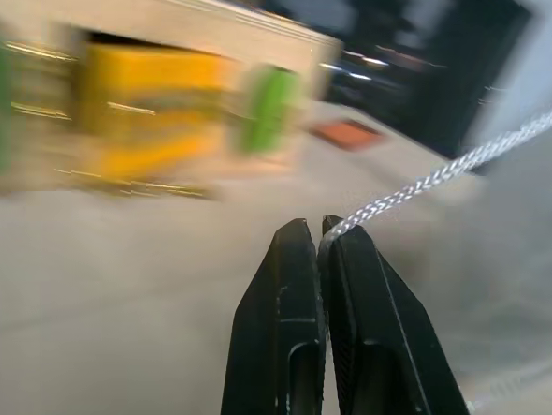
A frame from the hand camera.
Give the depth of pixel (81, 190) relative to the camera.
24.3cm
Let me know the depth of pixel (200, 80).
24.8cm
Pixel (114, 46) to pixel (123, 222), how far?
10.1cm
Which of these two is further from the camera: pixel (114, 46), pixel (413, 312)?
Pixel (114, 46)
how far away is pixel (123, 222) from the camera in this shot
22.9cm
